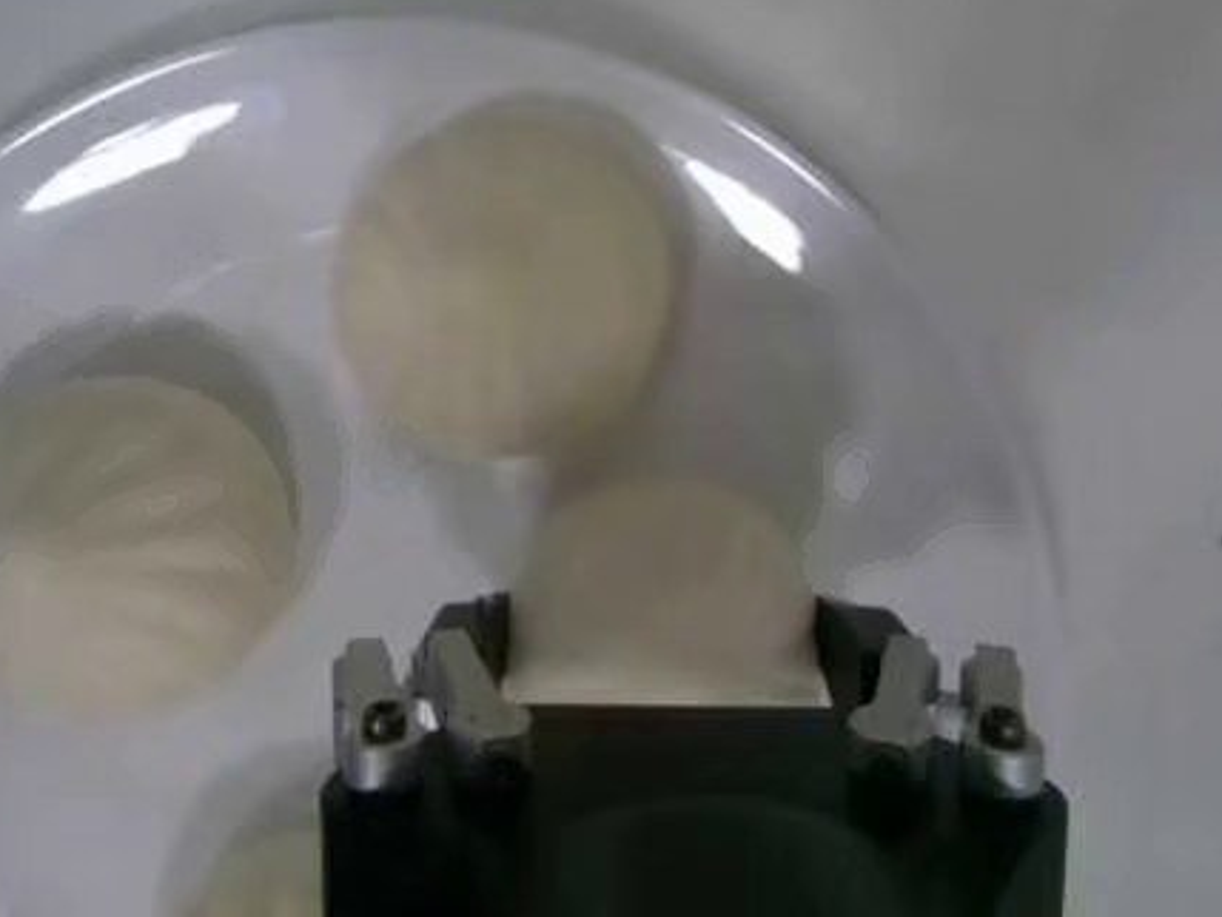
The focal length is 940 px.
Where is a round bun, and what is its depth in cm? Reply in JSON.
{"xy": [103, 573], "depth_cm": 19.0}
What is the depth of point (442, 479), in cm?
24.0
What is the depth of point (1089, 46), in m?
0.265
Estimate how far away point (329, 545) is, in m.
0.238
